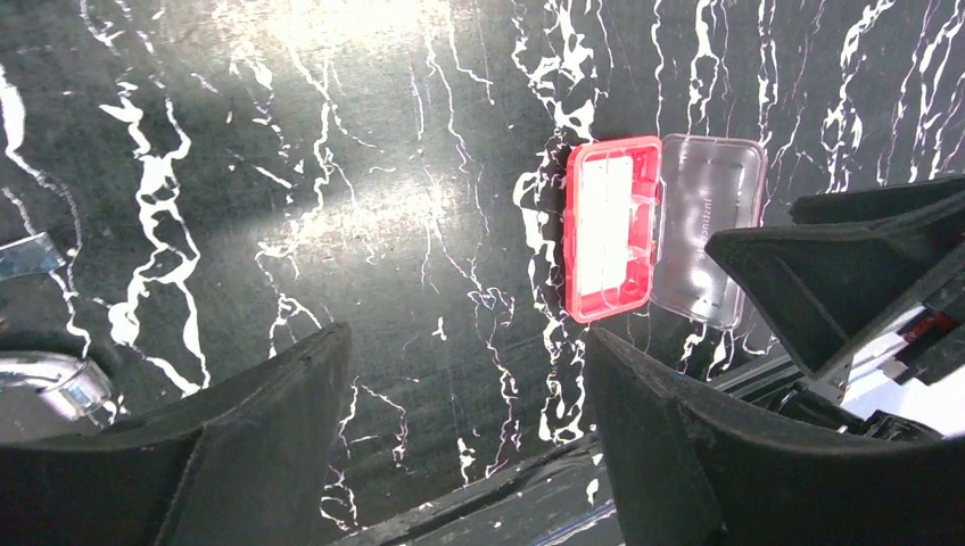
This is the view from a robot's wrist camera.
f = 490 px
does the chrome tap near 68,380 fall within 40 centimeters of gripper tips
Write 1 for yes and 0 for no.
1
